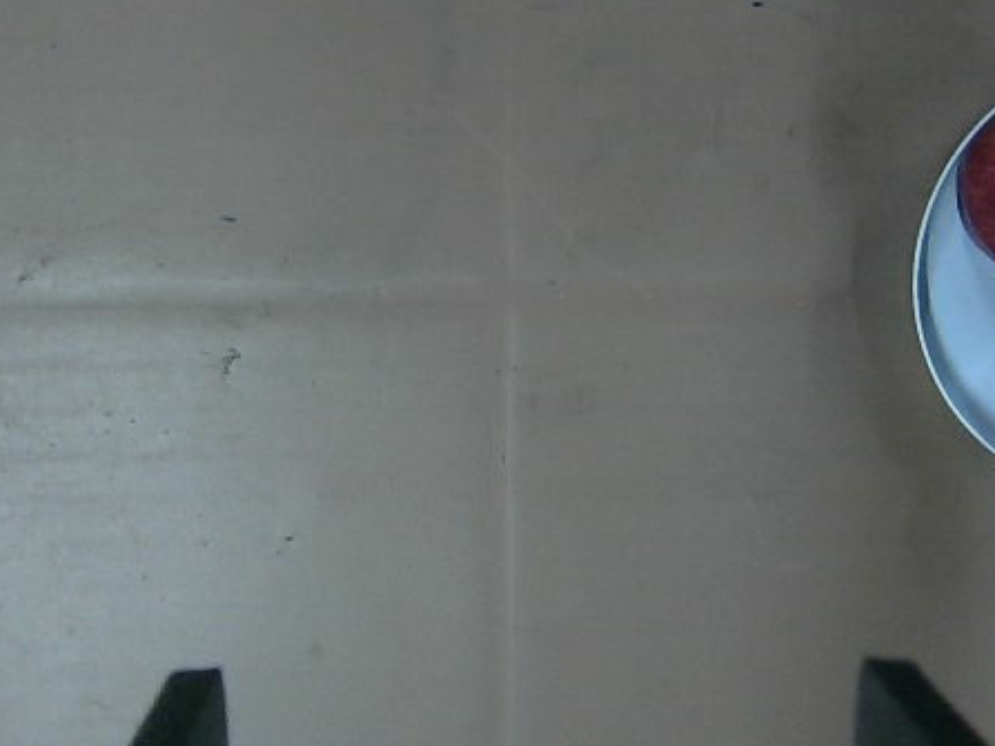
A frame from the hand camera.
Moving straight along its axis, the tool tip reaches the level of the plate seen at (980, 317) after 27.2 centimeters.
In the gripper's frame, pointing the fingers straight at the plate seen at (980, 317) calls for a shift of 20.1 centimeters to the right and 3.1 centimeters up.
